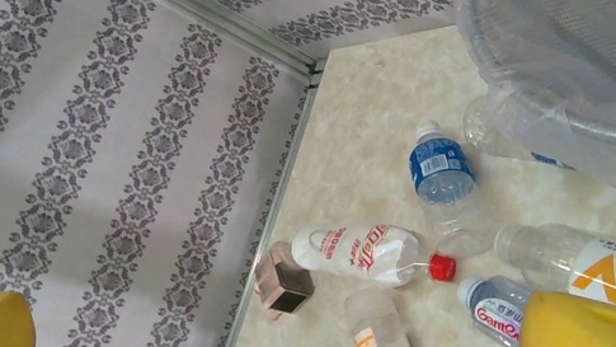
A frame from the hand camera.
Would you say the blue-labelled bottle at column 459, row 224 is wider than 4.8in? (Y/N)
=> N.
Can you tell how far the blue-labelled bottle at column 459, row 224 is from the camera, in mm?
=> 522mm.
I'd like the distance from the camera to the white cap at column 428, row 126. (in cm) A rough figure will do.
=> 60cm.
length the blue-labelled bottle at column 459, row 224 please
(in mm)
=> 159mm.
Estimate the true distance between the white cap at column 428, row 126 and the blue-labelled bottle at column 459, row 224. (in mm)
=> 129mm.
